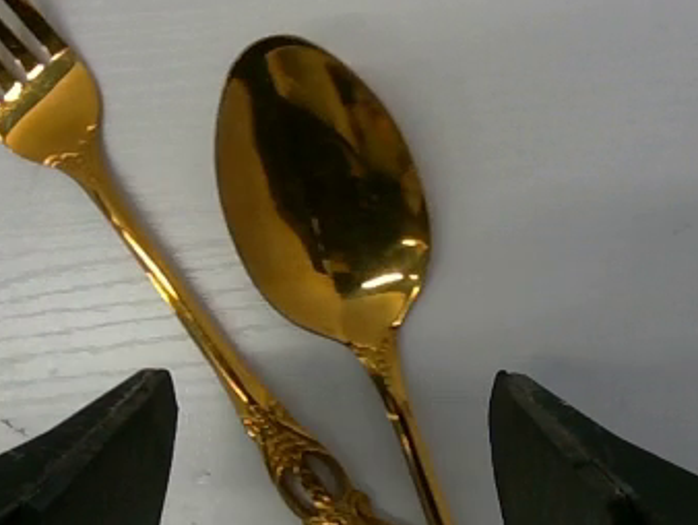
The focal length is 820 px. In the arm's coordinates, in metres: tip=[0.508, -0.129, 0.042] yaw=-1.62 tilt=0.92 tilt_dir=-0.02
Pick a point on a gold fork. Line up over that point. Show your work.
Gold fork: pixel (147, 251)
Spot straight below the gripper: (336, 376)
Gap right in the picture ~ -0.042 m
Gap up in the picture ~ 0.028 m
Picture right, in the arm's axes = (cos(yaw), sin(yaw)) = (cos(-1.62), sin(-1.62)) = (-0.049, -0.999)
Picture up, in the arm's axes = (-sin(yaw), cos(yaw)) = (0.999, -0.049)
Move = gap right * picture right + gap up * picture up = -0.042 * (-0.049, -0.999) + 0.028 * (0.999, -0.049) = (0.030, 0.041) m
Target = tip + move = (0.508, -0.129) + (0.030, 0.041) = (0.538, -0.088) m
Length of the move = sqrt(0.030**2 + 0.041**2) = 0.051 m
Lined up to begin with (within 0.02 m)? 0.051 >= 0.02, so no
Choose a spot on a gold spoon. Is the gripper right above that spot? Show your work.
Gold spoon: pixel (321, 195)
Spot straight below the gripper: (336, 376)
Gap right in the picture ~ -0.002 m
Gap up in the picture ~ 0.038 m
Picture right, in the arm's axes = (cos(yaw), sin(yaw)) = (cos(-1.62), sin(-1.62)) = (-0.049, -0.999)
Picture up, in the arm's axes = (-sin(yaw), cos(yaw)) = (0.999, -0.049)
Move = gap right * picture right + gap up * picture up = -0.002 * (-0.049, -0.999) + 0.038 * (0.999, -0.049) = (0.038, 0.000) m
Target = tip + move = (0.508, -0.129) + (0.038, 0.000) = (0.546, -0.129) m
Length of the move = sqrt(0.038**2 + 0.000**2) = 0.038 m
Lined up (within 0.02 m)? 0.038 >= 0.02, so no
